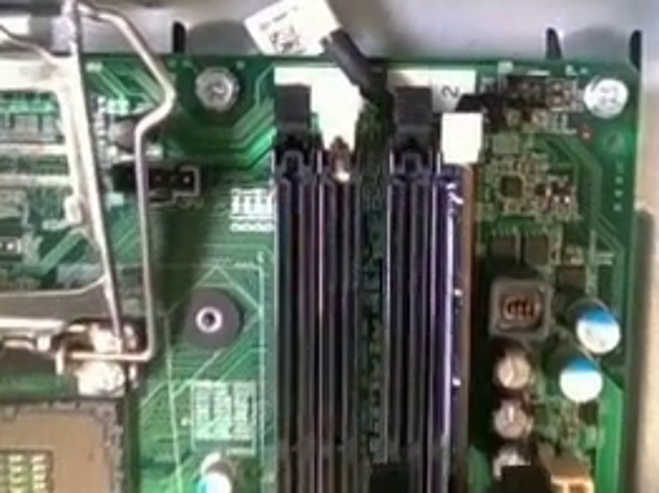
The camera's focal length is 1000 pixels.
The metal CPU socket at [16, 491] lies at roughly 198 millimetres from the camera.
Between the point at [61, 79] and the point at [287, 49], the greater distance from the camera belongs to the point at [287, 49].
Looking through the camera, the ram at [459, 340] is about 179 millimetres away.
Measured from the camera, the point at [106, 426] is 192 millimetres away.
Relative to the camera, the point at [511, 277] sits at a depth of 183 millimetres.
The scene depth at the point at [81, 222] is 174 millimetres.
From the lens, the point at [547, 199] is about 186 millimetres away.
The distance separating the metal CPU socket at [16, 491] and the ram at [459, 340] is roughly 91 millimetres.
